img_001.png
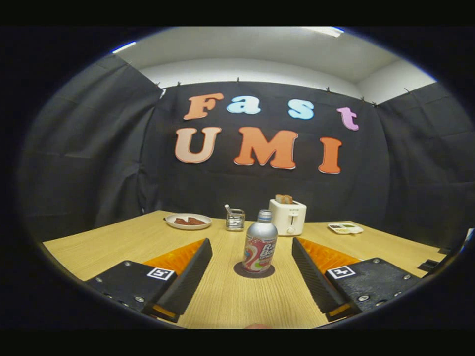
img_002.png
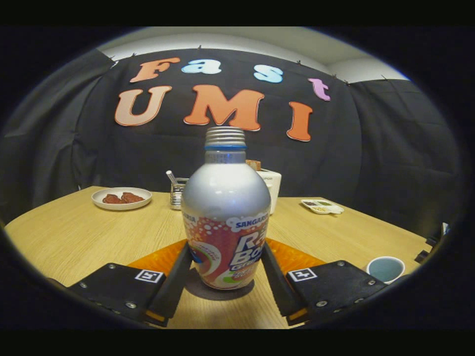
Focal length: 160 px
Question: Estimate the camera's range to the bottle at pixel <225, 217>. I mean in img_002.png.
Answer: 9.2 centimetres

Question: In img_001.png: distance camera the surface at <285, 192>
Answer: 84.2 centimetres

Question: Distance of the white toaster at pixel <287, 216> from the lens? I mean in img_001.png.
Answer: 53.3 centimetres

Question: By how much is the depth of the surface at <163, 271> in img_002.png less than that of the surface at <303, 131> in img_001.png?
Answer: 78.4 centimetres

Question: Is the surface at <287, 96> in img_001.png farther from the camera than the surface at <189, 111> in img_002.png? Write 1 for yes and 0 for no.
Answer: 1

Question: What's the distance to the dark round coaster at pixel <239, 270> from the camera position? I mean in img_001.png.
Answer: 31.1 centimetres

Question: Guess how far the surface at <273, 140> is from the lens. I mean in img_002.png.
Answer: 71.7 centimetres

